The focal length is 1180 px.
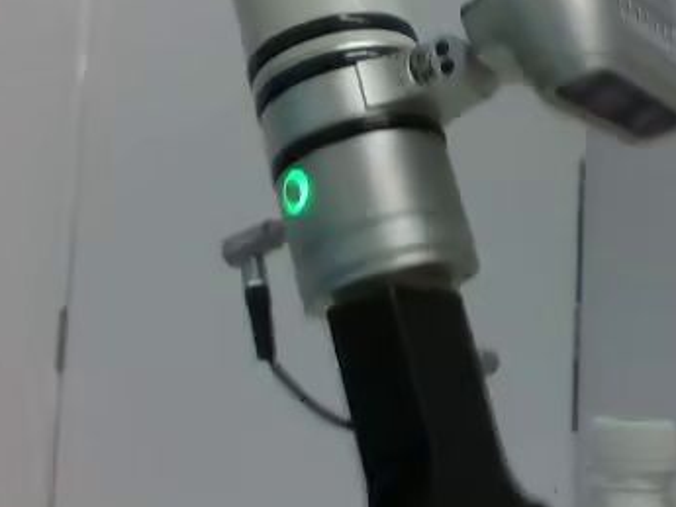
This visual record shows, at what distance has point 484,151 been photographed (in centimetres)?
94.6

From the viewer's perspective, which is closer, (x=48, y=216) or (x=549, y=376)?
(x=48, y=216)

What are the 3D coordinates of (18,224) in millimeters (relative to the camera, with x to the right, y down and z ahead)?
(-216, -21, 835)

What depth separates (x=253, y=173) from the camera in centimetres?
88.6

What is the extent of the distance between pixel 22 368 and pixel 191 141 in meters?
0.195

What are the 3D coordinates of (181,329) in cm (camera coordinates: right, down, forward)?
(-11.2, 5.5, 87.0)

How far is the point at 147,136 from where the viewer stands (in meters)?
0.862

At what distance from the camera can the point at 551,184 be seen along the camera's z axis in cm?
96.5

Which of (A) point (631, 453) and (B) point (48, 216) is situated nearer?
(A) point (631, 453)

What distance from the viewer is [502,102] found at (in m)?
0.953

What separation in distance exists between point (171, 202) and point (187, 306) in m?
0.076

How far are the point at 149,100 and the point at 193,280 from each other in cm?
13.3

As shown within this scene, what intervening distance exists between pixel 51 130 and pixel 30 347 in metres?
0.150

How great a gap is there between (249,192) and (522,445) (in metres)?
0.300

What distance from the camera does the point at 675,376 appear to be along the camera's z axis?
861 millimetres

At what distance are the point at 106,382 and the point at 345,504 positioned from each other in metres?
0.201

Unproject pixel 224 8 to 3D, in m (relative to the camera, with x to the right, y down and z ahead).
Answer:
(-0.084, -0.181, 0.883)

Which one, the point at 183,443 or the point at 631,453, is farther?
the point at 183,443

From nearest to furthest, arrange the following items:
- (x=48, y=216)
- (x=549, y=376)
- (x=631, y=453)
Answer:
(x=631, y=453)
(x=48, y=216)
(x=549, y=376)

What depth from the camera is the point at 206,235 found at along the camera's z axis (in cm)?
87.6

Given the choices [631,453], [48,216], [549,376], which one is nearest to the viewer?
[631,453]

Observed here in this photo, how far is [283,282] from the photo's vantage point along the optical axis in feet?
2.934

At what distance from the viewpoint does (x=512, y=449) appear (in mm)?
949
